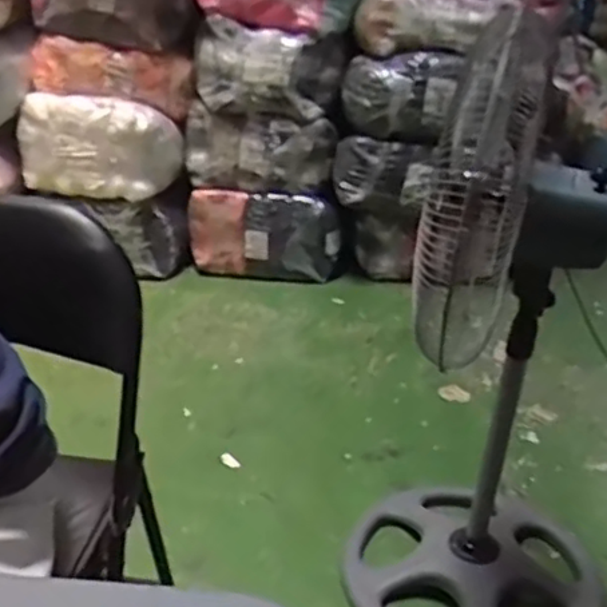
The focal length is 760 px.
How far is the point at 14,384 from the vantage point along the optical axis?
0.764m

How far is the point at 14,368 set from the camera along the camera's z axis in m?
0.791

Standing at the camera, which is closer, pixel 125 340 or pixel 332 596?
pixel 125 340

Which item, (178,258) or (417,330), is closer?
(417,330)

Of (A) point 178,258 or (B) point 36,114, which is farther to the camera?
(A) point 178,258

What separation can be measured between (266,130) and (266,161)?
0.105 metres

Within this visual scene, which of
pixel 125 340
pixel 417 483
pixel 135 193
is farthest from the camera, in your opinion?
pixel 135 193

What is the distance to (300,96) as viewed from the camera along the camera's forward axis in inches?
83.84

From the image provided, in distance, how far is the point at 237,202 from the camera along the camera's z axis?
7.675ft

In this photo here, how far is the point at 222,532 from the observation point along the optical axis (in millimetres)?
1476

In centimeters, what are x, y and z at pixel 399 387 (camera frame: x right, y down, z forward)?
(25.7, 22.5, 202.5)

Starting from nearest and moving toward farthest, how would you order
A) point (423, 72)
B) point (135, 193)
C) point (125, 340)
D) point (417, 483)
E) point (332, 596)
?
point (125, 340) < point (332, 596) < point (417, 483) < point (423, 72) < point (135, 193)

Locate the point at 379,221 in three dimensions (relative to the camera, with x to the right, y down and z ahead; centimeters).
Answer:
(23.7, -25.8, 239.5)

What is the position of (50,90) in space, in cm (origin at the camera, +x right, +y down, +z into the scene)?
(-71.7, -60.2, 216.7)

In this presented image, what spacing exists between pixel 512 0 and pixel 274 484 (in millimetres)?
1343

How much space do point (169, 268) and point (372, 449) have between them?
982 millimetres

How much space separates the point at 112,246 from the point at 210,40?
4.368 feet

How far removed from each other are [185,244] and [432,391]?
2.983 ft

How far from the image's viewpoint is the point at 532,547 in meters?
1.486

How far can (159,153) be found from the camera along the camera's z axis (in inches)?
86.02

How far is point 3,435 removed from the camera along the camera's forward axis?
733 mm

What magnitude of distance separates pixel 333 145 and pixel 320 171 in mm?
104

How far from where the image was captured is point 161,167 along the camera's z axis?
2.223 meters
